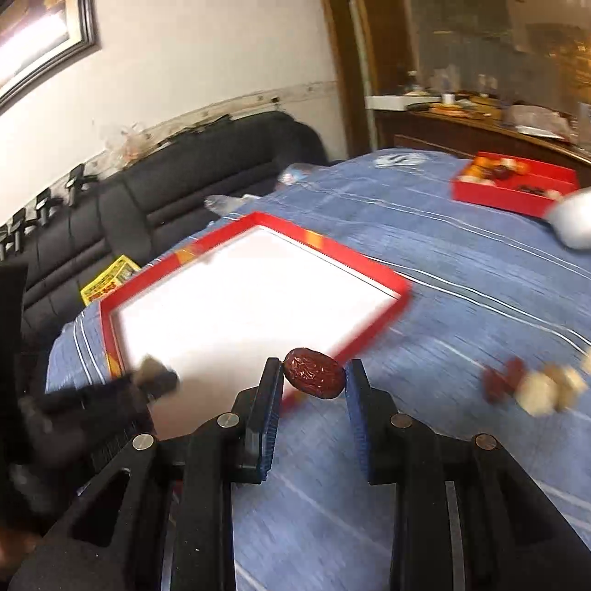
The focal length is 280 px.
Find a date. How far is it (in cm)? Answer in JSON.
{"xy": [314, 379], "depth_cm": 11.3}
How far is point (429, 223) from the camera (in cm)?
35.4
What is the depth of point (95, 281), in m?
0.835
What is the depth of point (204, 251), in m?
0.359
